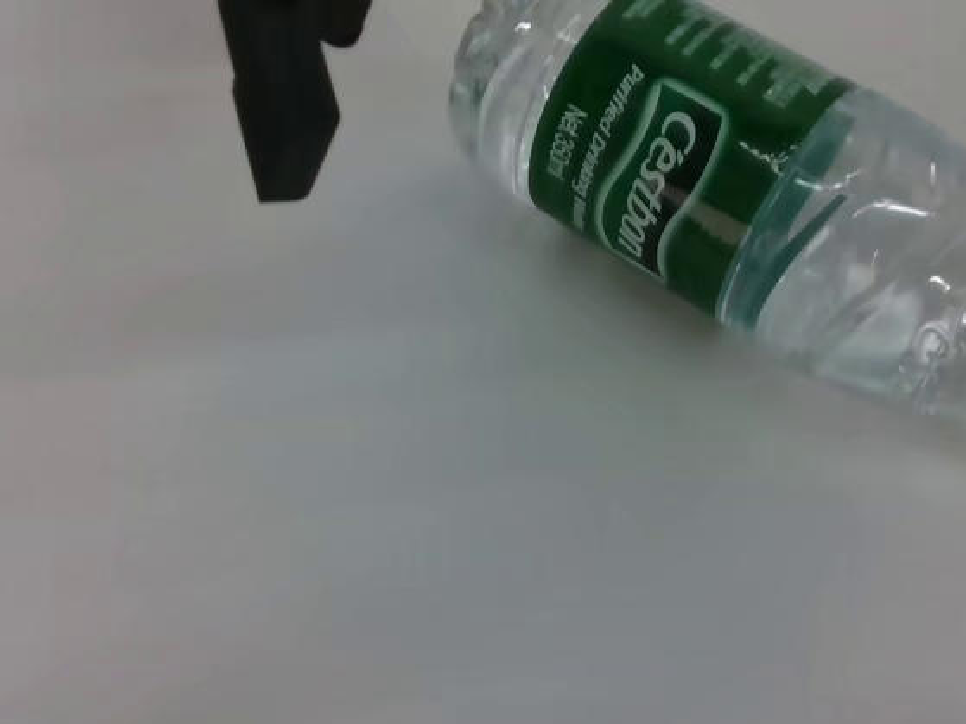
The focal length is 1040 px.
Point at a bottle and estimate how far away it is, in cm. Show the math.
Position in the image: (804, 208)
Edges: (728, 323), (860, 88)
Apparent size = √((860 - 728)² + (323 - 88)²) = 270 px
True size ≈ 5.6 cm
Distance from the camera = focal length × true size / apparent size = 1040 × 5.6 / 270 = 21.6 cm
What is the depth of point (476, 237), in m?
0.276
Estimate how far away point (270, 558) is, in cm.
23.2
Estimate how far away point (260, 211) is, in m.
0.279
